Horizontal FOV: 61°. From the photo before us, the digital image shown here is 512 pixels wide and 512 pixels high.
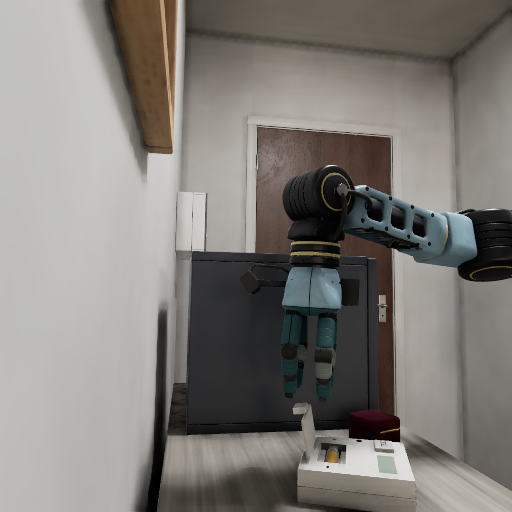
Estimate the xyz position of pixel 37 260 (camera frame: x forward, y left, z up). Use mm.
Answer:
(121, 61, -1)

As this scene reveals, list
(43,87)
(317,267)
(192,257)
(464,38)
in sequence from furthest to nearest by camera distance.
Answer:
1. (464,38)
2. (192,257)
3. (317,267)
4. (43,87)

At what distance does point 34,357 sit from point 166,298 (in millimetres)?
871

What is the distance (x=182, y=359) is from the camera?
2.212 meters

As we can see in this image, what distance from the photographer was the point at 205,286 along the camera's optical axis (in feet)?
2.221

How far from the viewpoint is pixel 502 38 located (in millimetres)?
2208

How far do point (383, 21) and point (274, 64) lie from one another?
1.991 ft

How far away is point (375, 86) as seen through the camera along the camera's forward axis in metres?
2.528

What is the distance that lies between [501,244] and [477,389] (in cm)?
204.4

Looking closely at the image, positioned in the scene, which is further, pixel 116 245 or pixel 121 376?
pixel 121 376

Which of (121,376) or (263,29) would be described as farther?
(263,29)

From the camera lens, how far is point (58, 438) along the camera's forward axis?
148 mm

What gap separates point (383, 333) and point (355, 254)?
1.523 ft

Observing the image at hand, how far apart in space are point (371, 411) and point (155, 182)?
1.501 ft

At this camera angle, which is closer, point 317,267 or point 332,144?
point 317,267

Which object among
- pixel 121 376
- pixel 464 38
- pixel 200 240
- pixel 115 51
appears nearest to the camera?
pixel 115 51

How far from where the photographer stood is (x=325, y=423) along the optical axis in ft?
2.258

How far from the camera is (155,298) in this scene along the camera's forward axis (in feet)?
2.009

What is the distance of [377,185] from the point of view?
2475mm

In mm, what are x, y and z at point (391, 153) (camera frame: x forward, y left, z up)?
(2505, -784, 593)

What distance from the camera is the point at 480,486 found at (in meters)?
0.489

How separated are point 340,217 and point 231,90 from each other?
6.878 feet

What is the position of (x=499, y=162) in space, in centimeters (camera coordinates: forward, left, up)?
(220.2, -123.9, 47.6)
